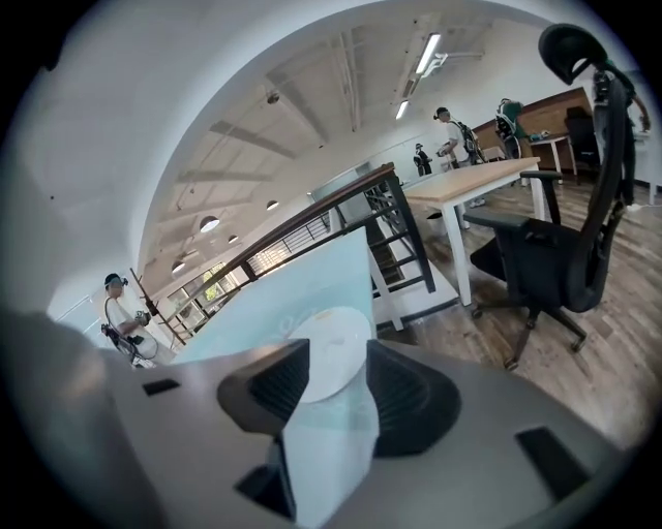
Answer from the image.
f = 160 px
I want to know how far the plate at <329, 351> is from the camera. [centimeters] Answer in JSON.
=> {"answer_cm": 18.9}
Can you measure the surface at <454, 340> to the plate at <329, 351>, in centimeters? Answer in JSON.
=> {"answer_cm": 91.8}
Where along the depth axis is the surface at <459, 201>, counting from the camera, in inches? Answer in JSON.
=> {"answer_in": 24.6}
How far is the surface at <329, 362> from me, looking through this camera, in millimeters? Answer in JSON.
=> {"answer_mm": 173}
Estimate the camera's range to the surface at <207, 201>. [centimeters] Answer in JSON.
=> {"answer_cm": 419.0}
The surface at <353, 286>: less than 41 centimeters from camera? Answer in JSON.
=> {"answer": true}
